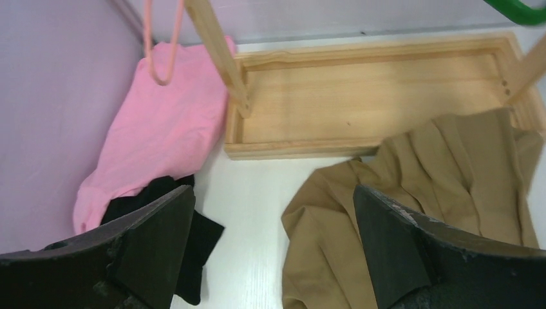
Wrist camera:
How far from the camera would you say the surface at (525, 200) is? (in inches) Reply in plain English.
Answer: From the lens, the surface at (525, 200) is about 17.3 inches away.
Please compare the surface at (90, 149) and the surface at (49, 46) and say which is nearer to the camera. Reply in plain English.
Answer: The surface at (90, 149) and the surface at (49, 46) differ in depth, and the closer of them is the surface at (49, 46).
How far away does the surface at (501, 184) sit from the point where this was shot? (in inches) Reply in plain English.
Answer: The distance from the camera to the surface at (501, 184) comes out to 17.7 inches.
How much distance lies between the surface at (501, 184) and the surface at (525, 200), point to point? (in inches) Reply in plain English.
Answer: Measured point to point, the surface at (501, 184) and the surface at (525, 200) are 1.6 inches apart.
